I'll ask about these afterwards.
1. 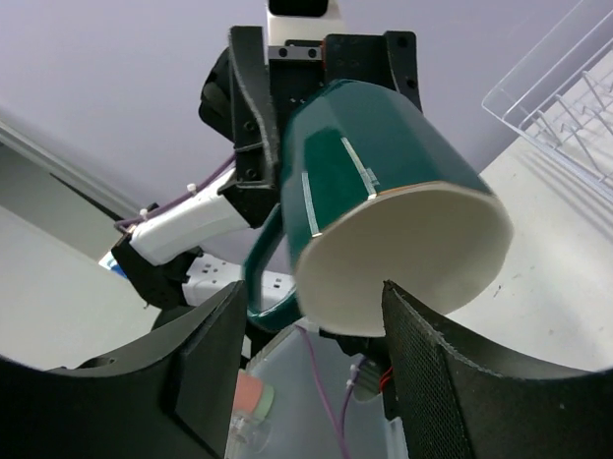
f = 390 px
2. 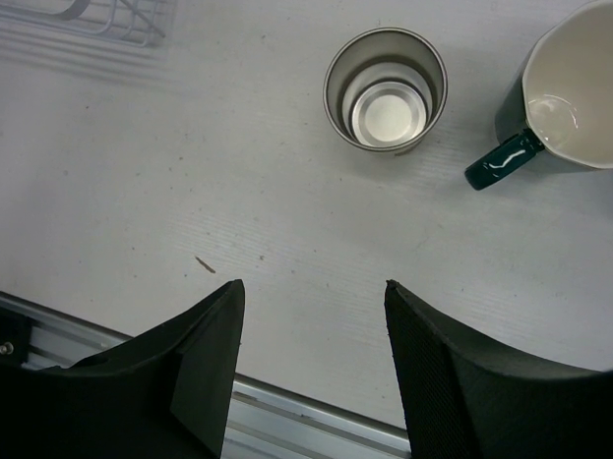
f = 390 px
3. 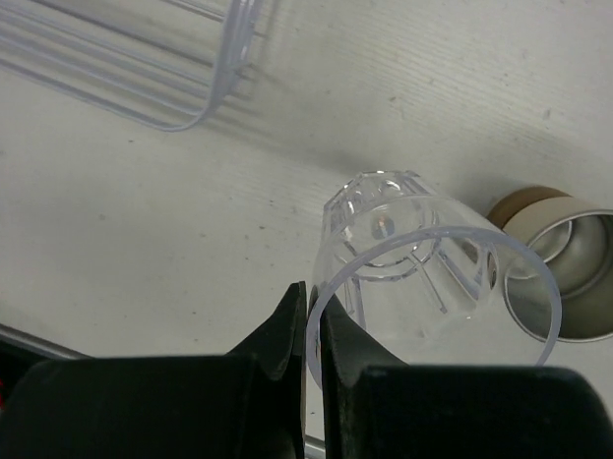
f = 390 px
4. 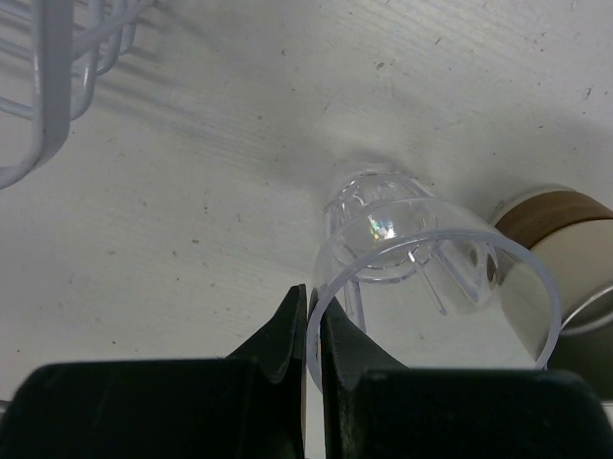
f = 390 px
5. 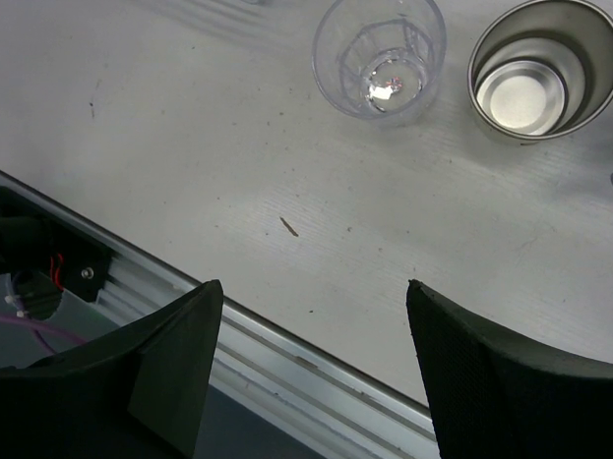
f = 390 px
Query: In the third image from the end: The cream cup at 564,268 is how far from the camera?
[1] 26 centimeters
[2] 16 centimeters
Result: [1]
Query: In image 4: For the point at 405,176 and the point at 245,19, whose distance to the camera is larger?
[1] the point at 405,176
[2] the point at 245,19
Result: [1]
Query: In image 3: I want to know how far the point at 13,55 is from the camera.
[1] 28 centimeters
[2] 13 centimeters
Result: [1]
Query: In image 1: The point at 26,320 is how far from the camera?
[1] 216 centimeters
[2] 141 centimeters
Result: [1]
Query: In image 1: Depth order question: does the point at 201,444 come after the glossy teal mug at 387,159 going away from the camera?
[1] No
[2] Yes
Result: [1]
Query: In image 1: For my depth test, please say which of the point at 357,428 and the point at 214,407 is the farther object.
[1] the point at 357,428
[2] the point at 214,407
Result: [1]
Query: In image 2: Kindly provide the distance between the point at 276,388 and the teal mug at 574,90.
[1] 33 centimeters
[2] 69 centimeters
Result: [1]
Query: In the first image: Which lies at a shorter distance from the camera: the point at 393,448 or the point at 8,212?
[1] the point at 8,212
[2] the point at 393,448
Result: [2]
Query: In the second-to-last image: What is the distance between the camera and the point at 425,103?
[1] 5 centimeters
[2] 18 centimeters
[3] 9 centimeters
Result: [2]
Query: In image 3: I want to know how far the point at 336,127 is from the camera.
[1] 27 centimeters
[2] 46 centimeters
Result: [1]
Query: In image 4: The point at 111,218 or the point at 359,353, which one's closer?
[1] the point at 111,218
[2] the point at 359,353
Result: [2]
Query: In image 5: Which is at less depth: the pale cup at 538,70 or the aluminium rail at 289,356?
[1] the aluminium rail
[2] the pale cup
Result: [2]
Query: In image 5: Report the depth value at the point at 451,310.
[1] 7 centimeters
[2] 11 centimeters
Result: [2]
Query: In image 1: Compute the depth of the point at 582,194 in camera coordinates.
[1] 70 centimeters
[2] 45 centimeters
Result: [2]
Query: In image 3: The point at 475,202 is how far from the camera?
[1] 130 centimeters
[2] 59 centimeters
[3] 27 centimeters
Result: [3]
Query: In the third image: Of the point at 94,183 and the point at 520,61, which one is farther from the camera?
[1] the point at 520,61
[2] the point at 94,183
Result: [2]
